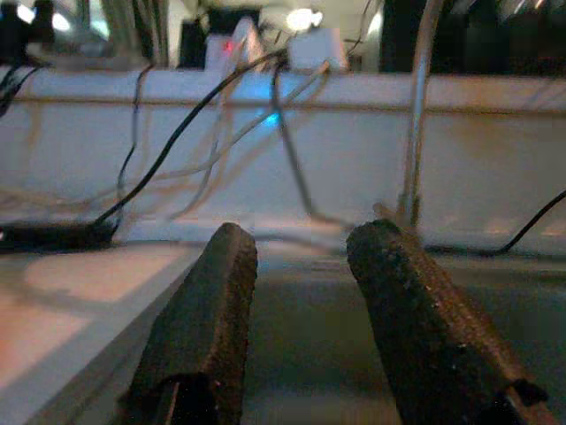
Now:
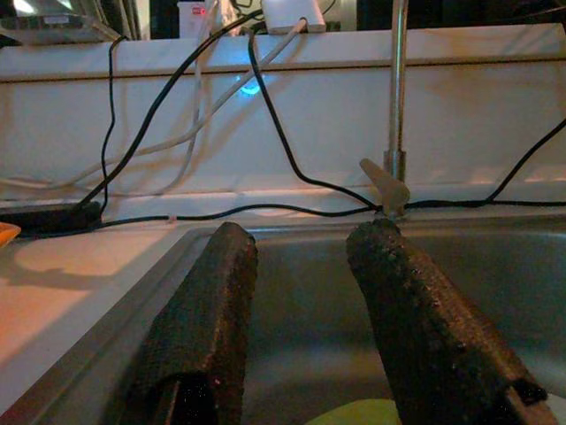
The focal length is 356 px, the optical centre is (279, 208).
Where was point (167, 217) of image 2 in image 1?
[178, 241]
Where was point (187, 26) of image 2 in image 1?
[213, 59]
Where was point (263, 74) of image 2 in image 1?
[284, 111]
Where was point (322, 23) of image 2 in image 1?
[344, 66]
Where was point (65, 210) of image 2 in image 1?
[78, 228]
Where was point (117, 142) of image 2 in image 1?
[136, 165]
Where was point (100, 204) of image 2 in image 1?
[113, 224]
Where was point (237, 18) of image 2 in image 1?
[262, 54]
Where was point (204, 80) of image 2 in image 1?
[226, 112]
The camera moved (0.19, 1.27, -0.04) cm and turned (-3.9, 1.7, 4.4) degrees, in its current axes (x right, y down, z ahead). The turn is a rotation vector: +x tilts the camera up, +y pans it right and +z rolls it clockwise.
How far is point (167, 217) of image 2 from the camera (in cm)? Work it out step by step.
Match in image 1: (178, 241)
Lens distortion: small
With the camera's turn undone = (178, 241) rotated by (3.9, -1.7, -4.4) degrees = (169, 225)
Parallax in y = 225 - 217 = 8 px, too small to triangulate
Depth by eye: about 48.7 cm
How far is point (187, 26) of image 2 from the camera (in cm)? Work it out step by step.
Match in image 1: (213, 59)
Lens distortion: small
With the camera's turn undone = (213, 59) rotated by (3.9, -1.7, -4.4) degrees = (187, 35)
Parallax in y = 35 - 26 = 9 px, too small to triangulate
Depth by eye: about 49.7 cm
